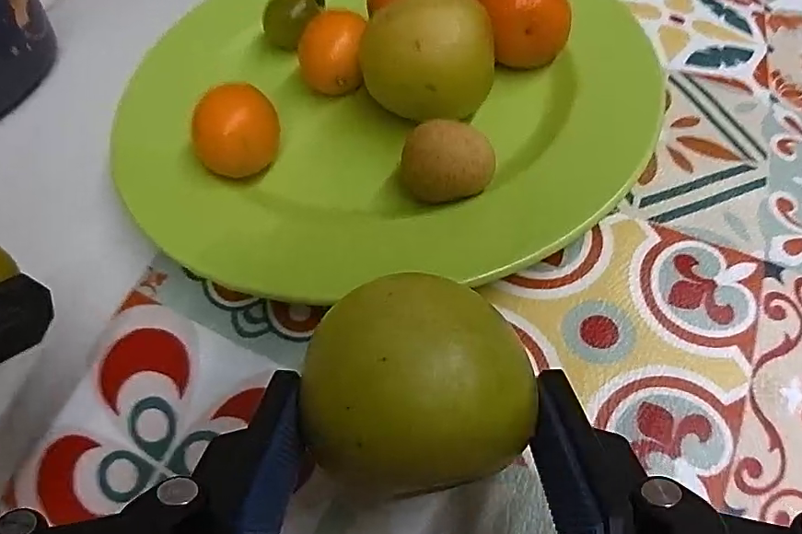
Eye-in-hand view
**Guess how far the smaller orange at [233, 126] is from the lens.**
17.9 centimeters

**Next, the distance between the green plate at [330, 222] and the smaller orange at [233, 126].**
4.7 centimeters

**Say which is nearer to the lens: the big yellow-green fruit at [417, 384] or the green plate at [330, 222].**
the big yellow-green fruit

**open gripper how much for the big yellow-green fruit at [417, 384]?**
4.3 centimeters

